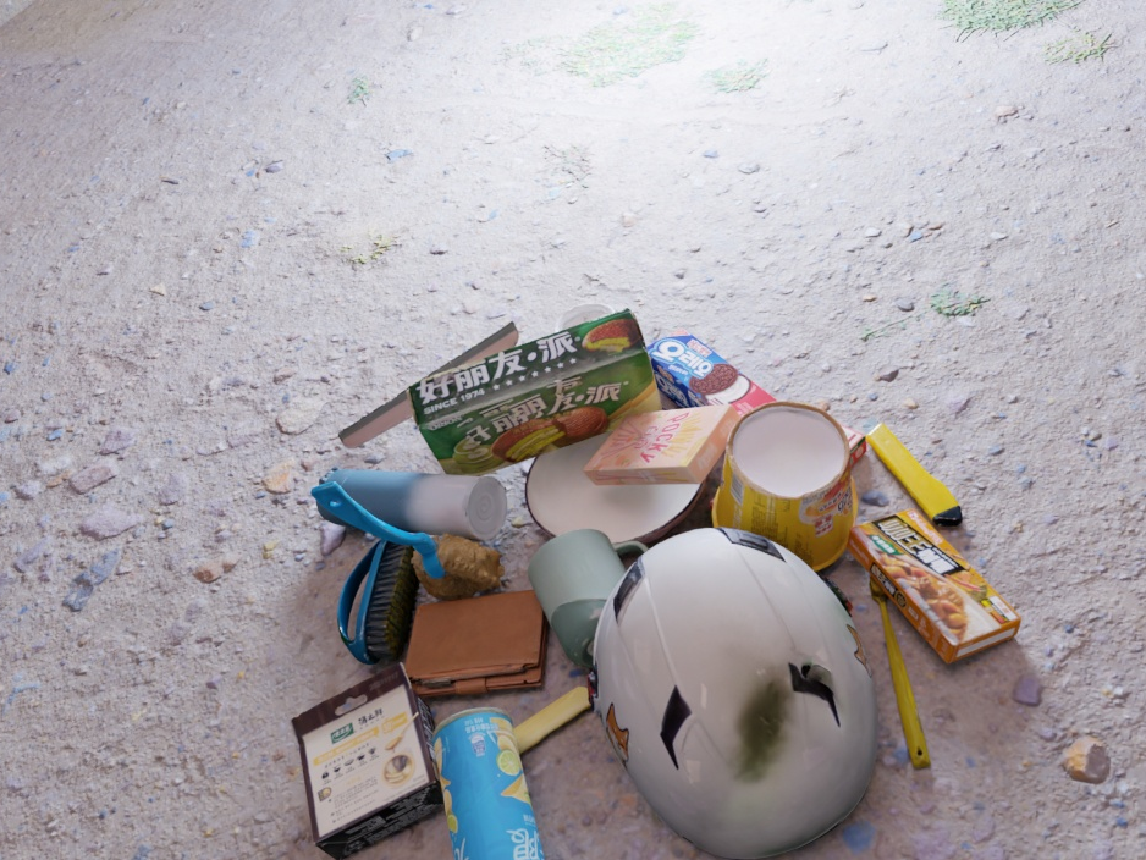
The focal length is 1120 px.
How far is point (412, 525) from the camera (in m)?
1.00
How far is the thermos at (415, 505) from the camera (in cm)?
115.4
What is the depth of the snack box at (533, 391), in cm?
114.0
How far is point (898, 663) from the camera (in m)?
0.94
